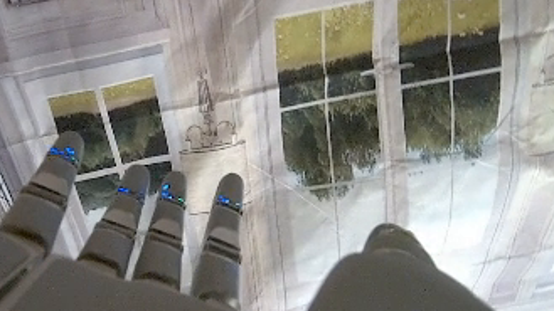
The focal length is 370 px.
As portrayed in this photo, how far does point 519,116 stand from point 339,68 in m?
0.305

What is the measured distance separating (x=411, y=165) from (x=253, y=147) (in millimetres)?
260

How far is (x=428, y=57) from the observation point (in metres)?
0.655

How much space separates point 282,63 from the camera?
60.0 cm

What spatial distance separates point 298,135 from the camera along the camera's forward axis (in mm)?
640

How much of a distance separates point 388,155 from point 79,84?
49.8 cm

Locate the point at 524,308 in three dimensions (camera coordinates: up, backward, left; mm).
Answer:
(-313, -910, -521)

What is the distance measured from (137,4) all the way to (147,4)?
0.046ft

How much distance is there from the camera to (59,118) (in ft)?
1.749

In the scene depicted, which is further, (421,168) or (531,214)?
(531,214)

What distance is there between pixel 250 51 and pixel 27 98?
0.340 meters

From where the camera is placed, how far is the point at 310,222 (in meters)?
0.662

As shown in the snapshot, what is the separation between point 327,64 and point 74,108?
0.396 m

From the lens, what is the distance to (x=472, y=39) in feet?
2.168

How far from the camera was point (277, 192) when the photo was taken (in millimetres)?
655

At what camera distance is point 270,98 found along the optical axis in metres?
0.609

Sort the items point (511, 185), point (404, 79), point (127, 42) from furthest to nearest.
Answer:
point (511, 185), point (404, 79), point (127, 42)

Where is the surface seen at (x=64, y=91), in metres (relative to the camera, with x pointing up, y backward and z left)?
(0.091, -0.524, 0.320)

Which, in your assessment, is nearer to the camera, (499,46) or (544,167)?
(499,46)

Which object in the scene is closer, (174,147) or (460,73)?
(174,147)

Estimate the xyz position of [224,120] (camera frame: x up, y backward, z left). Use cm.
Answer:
(5.1, -59.8, 8.7)

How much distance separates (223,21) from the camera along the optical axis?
0.565 meters

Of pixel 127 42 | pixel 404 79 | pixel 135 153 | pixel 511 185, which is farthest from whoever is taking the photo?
pixel 511 185
